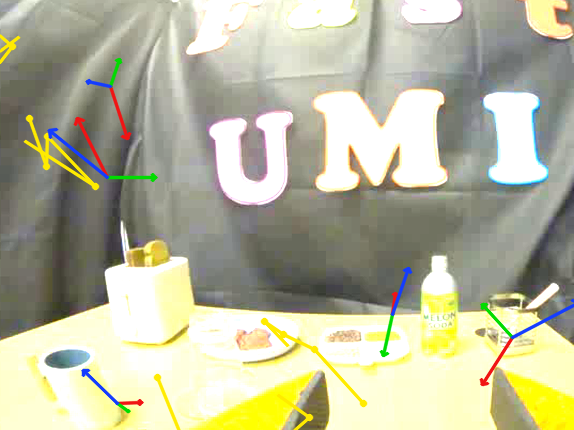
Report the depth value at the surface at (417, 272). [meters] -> 0.874 metres.
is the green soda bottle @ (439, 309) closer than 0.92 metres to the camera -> Yep.
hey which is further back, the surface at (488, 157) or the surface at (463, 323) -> The surface at (488, 157).
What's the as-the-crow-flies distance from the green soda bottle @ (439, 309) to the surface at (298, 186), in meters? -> 0.628 metres.
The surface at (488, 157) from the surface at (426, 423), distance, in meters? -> 0.764 metres.
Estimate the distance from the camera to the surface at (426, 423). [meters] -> 0.312 metres.
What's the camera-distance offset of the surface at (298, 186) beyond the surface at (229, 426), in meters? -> 0.918 metres.
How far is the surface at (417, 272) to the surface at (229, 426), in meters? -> 0.864 metres.
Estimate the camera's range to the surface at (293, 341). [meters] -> 0.583 metres.
